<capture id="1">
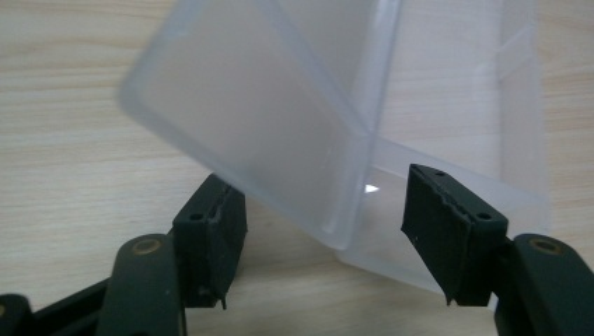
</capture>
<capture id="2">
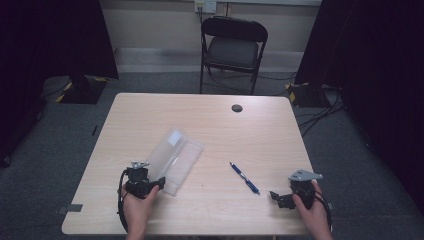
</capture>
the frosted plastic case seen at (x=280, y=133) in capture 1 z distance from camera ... 10.9 cm
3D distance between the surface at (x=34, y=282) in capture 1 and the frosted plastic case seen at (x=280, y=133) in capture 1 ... 9.1 cm
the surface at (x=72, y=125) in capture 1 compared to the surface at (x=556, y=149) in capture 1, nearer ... the surface at (x=72, y=125) in capture 1
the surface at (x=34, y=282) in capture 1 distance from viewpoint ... 9.3 cm
